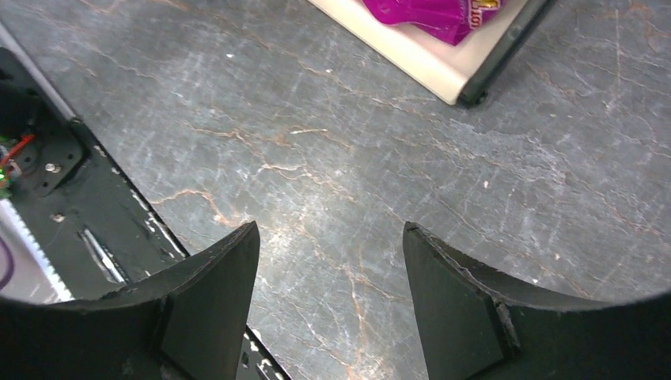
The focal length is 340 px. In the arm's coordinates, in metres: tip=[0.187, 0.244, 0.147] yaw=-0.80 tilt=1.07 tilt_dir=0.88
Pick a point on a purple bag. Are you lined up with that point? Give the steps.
Purple bag: pixel (448, 19)
Spot straight below the gripper: (366, 239)
Offset right in the image ≈ 0.069 m
Offset up in the image ≈ 0.156 m
Image right, in the arm's axes = (cos(yaw), sin(yaw)) = (cos(-0.80), sin(-0.80)) = (0.697, -0.717)
Image up, in the arm's axes = (-sin(yaw), cos(yaw)) = (0.717, 0.697)
Move = offset right × image right + offset up × image up = 0.069 × (0.697, -0.717) + 0.156 × (0.717, 0.697) = (0.160, 0.059) m
Goal = tip + move = (0.187, 0.244) + (0.160, 0.059) = (0.347, 0.303) m
Distance to move = √(0.160² + 0.059²) = 0.171 m
Lined up (within 0.02 m)? 0.171 ≥ 0.02, so no
